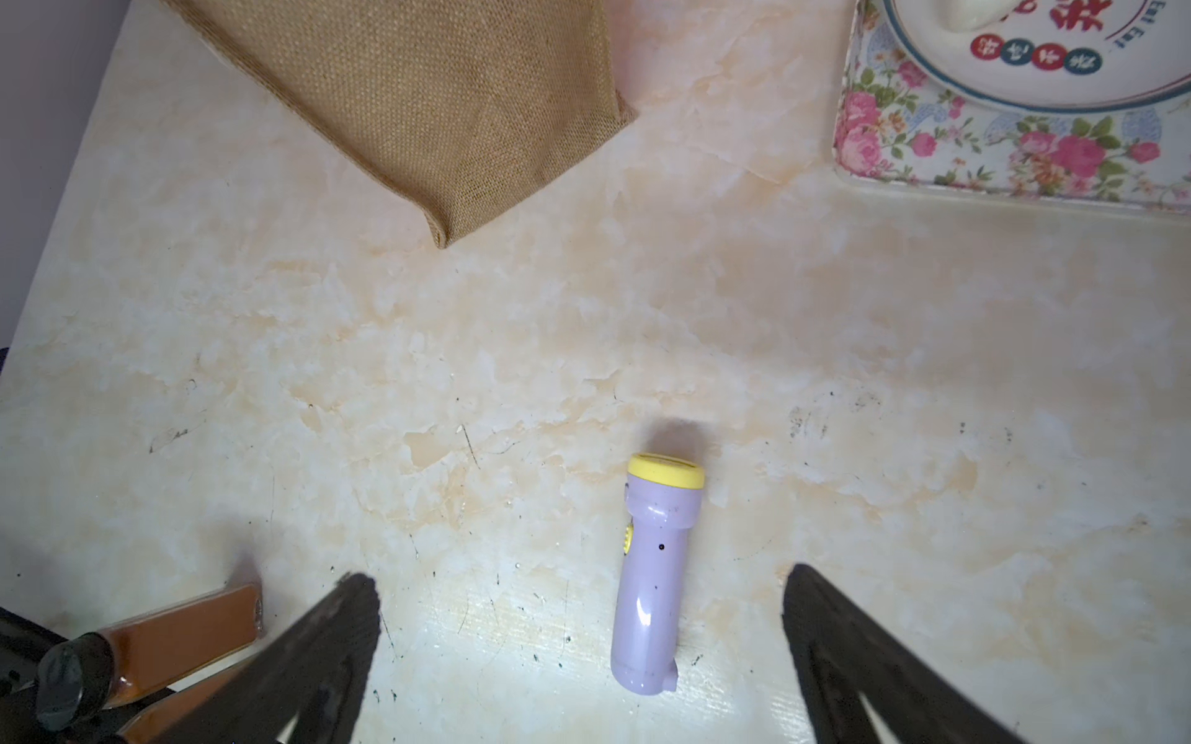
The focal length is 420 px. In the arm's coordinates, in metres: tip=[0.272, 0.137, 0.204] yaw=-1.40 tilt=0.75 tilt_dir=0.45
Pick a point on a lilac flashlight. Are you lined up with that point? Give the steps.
Lilac flashlight: pixel (664, 491)
Spot straight below the gripper: (648, 521)
Gap right in the image ≈ 0.011 m
Gap up in the image ≈ 0.015 m
Image right, in the arm's axes = (cos(yaw), sin(yaw)) = (cos(-1.40), sin(-1.40)) = (0.170, -0.985)
Image up, in the arm's axes = (-sin(yaw), cos(yaw)) = (0.985, 0.170)
Move = gap right · image right + gap up · image up = 0.011 · (0.170, -0.985) + 0.015 · (0.985, 0.170) = (0.017, -0.008) m
Goal = tip + move = (0.272, 0.137) + (0.017, -0.008) = (0.289, 0.129) m
Length of the move = √(0.017² + (-0.008)²) = 0.019 m
Lined up (within 0.02 m)? 0.019 < 0.02, so yes
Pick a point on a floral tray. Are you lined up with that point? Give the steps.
Floral tray: pixel (915, 135)
Spot straight below the gripper: (648, 521)
Gap right in the image ≈ 0.183 m
Gap up in the image ≈ 0.230 m
Image right, in the arm's axes = (cos(yaw), sin(yaw)) = (cos(-1.40), sin(-1.40)) = (0.170, -0.985)
Image up, in the arm's axes = (-sin(yaw), cos(yaw)) = (0.985, 0.170)
Move = gap right · image right + gap up · image up = 0.183 · (0.170, -0.985) + 0.230 · (0.985, 0.170) = (0.258, -0.141) m
Goal = tip + move = (0.272, 0.137) + (0.258, -0.141) = (0.530, -0.004) m
Length of the move = √(0.258² + (-0.141)²) = 0.294 m
Lined up (within 0.02 m)? 0.294 ≥ 0.02, so no
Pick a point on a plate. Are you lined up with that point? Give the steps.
Plate: pixel (1069, 55)
Spot straight below the gripper: (648, 521)
Gap right in the image ≈ 0.267 m
Gap up in the image ≈ 0.261 m
Image right, in the arm's axes = (cos(yaw), sin(yaw)) = (cos(-1.40), sin(-1.40)) = (0.170, -0.985)
Image up, in the arm's axes = (-sin(yaw), cos(yaw)) = (0.985, 0.170)
Move = gap right · image right + gap up · image up = 0.267 · (0.170, -0.985) + 0.261 · (0.985, 0.170) = (0.302, -0.219) m
Goal = tip + move = (0.272, 0.137) + (0.302, -0.219) = (0.574, -0.082) m
Length of the move = √(0.302² + (-0.219)²) = 0.373 m
Lined up (within 0.02 m)? 0.373 ≥ 0.02, so no
